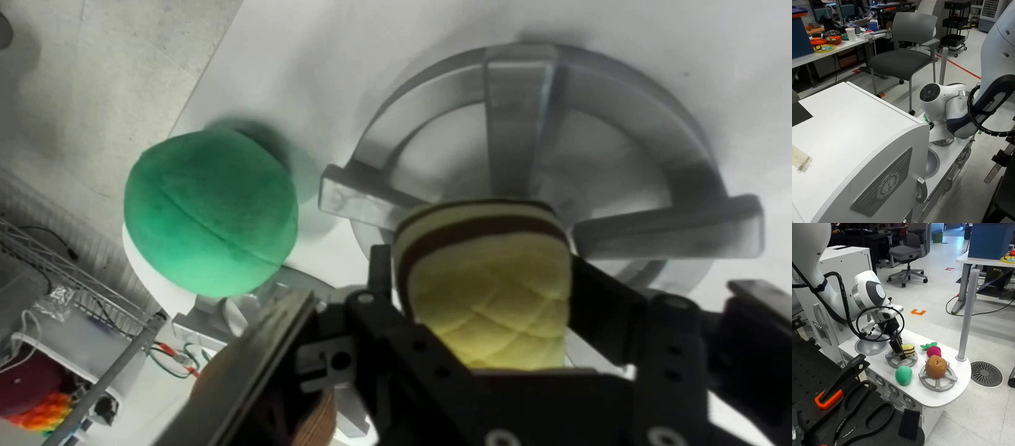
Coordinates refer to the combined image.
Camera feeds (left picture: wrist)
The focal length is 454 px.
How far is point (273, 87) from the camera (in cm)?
17.9
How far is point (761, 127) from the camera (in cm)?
13.6
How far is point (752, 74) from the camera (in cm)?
12.9
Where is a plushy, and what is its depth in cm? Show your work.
Location: (495, 291)
Edge pixels: (394, 285), (571, 285)
Size in the image = 571 - 394 = 177 px
Real size ≈ 5.2 cm
Depth = focal length * real size / size in the image = 454 * 5.2 / 177 = 13.3 cm
